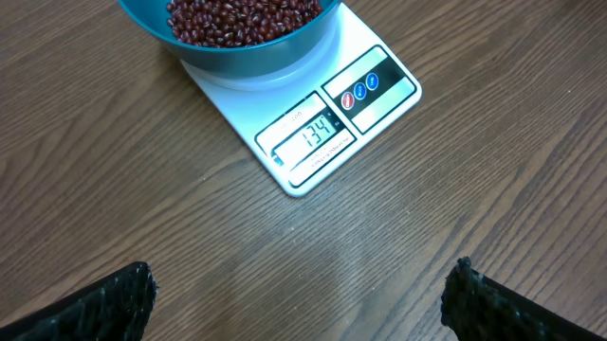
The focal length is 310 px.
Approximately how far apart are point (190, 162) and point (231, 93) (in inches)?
2.79

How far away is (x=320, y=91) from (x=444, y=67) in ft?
0.419

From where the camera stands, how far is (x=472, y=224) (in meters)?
0.257

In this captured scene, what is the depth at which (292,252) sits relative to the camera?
25.1cm

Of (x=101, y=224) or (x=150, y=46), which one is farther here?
(x=150, y=46)

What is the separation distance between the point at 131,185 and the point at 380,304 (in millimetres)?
231

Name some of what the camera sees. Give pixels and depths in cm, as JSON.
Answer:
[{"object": "scale", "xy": [380, 57], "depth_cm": 27.2}, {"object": "bowl", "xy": [246, 58], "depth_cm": 19.2}]

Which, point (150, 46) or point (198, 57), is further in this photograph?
point (150, 46)

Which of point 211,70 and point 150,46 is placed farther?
point 150,46

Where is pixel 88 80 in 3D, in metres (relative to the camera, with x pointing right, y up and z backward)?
(-0.207, 0.087, -0.291)

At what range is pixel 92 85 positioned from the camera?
0.290m

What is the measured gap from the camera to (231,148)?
0.274m

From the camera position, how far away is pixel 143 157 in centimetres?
27.2

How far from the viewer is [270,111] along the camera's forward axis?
25.9 cm

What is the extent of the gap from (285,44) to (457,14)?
0.217 m

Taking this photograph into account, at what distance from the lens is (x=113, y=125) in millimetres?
280

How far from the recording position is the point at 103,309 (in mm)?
73

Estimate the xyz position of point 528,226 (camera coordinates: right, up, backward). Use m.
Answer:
(0.188, -0.047, -0.256)
